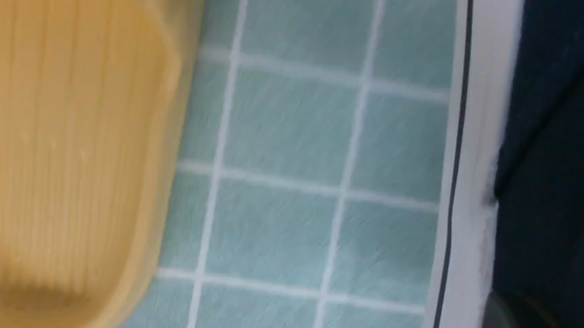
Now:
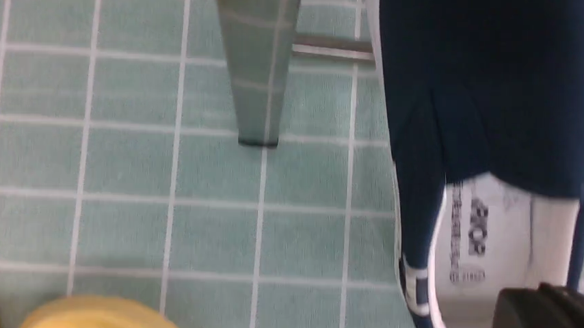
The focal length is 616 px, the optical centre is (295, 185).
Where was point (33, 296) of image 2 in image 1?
out of view
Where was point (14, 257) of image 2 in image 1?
out of view
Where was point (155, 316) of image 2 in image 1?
out of view
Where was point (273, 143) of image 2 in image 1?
out of view
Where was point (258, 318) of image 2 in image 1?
out of view
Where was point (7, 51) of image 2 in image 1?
out of view
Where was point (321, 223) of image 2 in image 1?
out of view
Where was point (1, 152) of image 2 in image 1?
out of view
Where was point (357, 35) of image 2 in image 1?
out of view
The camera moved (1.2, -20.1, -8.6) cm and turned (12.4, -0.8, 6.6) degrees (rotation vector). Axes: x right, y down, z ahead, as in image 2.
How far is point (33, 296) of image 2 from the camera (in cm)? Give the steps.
Match in image 1: out of view, so can't triangulate
Depth by eye ≈ 32.1 cm
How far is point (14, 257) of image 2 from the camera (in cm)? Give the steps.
Match in image 1: out of view, so can't triangulate
Depth by eye ≈ 32.2 cm
